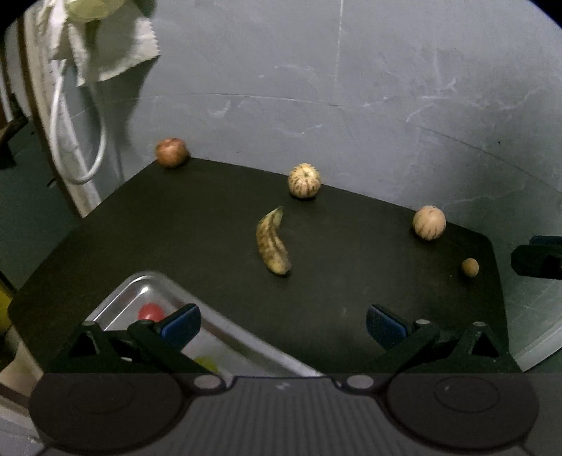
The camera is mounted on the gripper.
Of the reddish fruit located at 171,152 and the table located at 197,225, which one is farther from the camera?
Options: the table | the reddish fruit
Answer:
the reddish fruit
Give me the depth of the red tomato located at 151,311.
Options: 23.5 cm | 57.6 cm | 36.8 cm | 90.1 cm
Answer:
23.5 cm
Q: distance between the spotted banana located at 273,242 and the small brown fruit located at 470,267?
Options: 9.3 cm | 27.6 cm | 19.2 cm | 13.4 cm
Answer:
27.6 cm
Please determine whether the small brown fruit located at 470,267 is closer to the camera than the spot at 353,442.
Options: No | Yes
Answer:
No
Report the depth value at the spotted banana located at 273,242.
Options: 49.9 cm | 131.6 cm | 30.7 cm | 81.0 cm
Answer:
30.7 cm
